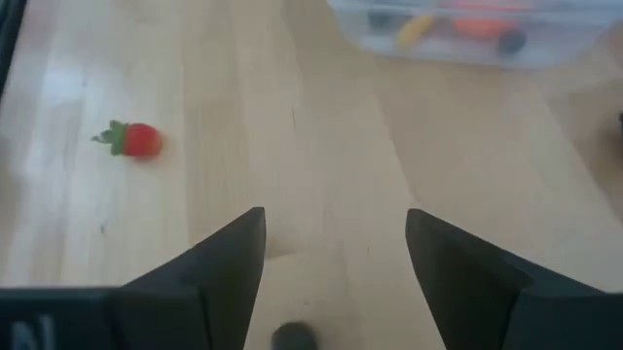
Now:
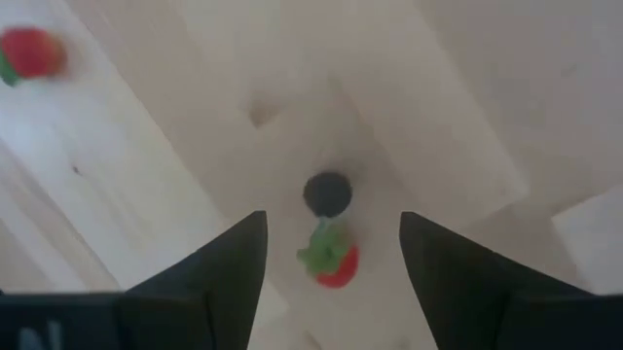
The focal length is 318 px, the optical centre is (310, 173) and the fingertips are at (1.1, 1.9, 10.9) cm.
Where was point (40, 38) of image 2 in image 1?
[152, 135]
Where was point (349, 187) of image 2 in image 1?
[316, 343]
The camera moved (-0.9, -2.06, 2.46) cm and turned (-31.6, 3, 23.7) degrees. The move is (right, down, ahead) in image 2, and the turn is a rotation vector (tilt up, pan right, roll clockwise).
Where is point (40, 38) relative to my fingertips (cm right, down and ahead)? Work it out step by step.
Match in image 1: (152, 135)
Lens distortion: small, but there's too little parallax to triangulate reliably
Depth by eye ≈ 18.1 cm
Right of the camera ≈ -15.6 cm
Down from the camera ≈ -7.8 cm
From the fingertips = (right, down, depth) − fingertips = (-15.6, -7.8, 18.1) − (1.1, 1.9, 10.9) = (-16.7, -9.7, 7.2) cm
Is that point where the fingertips would close? no
